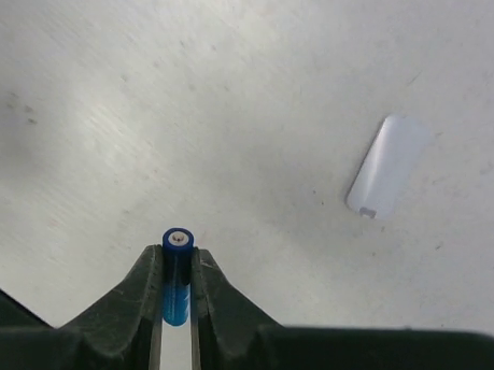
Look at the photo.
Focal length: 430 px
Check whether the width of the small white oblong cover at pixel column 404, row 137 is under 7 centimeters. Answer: Yes.
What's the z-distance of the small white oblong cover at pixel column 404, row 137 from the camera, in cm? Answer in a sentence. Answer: The small white oblong cover at pixel column 404, row 137 has a depth from the camera of 24.4 centimeters.
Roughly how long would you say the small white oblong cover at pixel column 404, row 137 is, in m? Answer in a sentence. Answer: At full length, the small white oblong cover at pixel column 404, row 137 measures close to 0.062 meters.
